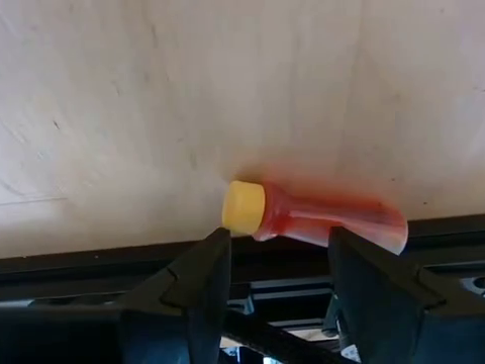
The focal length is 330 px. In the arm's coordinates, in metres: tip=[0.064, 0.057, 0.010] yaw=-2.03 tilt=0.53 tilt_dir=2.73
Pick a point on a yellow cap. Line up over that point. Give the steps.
Yellow cap: pixel (244, 201)
Where the gripper would land: (278, 232)
Error right in the picture ≈ -0.012 m
Error up in the picture ≈ 0.012 m
Picture right, in the arm's axes = (cos(yaw), sin(yaw)) = (cos(-2.03), sin(-2.03)) = (-0.443, -0.896)
Picture up, in the arm's axes = (-sin(yaw), cos(yaw)) = (0.896, -0.443)
Move = error right × picture right + error up × picture up = -0.012 × (-0.443, -0.896) + 0.012 × (0.896, -0.443) = (0.016, 0.005) m
Target = tip + move = (0.064, 0.057) + (0.016, 0.005) = (0.080, 0.062) m
Distance to move = √(0.016² + 0.005²) = 0.017 m
Lined up before moving (within 0.02 m)? 0.017 < 0.02, so yes
